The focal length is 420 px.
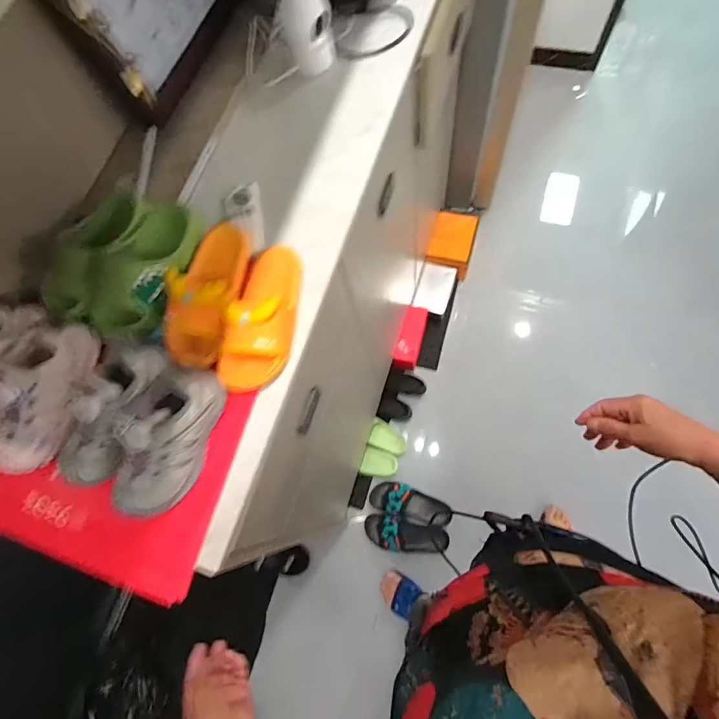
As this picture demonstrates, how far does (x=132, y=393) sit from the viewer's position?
473 mm

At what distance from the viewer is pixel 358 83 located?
2.167 feet

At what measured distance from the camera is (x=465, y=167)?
1490mm

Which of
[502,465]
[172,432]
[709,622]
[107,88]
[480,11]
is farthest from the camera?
[502,465]

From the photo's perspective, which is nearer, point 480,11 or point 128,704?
point 480,11

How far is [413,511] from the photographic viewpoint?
1349 millimetres

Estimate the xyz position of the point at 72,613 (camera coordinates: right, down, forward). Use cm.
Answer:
(-81.5, 72.3, 120.0)

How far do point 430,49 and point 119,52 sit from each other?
48.5 centimetres

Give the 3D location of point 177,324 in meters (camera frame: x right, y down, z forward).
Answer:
(-0.226, -0.044, 0.524)

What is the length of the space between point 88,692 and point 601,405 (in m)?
1.59

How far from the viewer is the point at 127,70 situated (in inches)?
23.36

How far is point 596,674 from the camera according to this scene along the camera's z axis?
252 mm

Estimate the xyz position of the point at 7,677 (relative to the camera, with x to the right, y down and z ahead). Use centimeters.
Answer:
(-84.2, 76.1, 100.9)

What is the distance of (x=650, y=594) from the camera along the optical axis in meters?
0.28

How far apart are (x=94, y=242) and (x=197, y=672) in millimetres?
576

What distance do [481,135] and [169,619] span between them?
1.87 metres

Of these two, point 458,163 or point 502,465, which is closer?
point 458,163

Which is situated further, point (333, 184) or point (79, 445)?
point (333, 184)

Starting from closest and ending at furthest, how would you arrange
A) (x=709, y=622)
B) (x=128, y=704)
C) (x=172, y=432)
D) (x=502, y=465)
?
(x=709, y=622)
(x=172, y=432)
(x=128, y=704)
(x=502, y=465)

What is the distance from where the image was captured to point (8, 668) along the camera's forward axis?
3.333 ft

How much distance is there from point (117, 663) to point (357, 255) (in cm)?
145.4

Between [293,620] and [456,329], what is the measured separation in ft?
4.72

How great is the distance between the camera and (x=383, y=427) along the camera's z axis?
4.727 ft
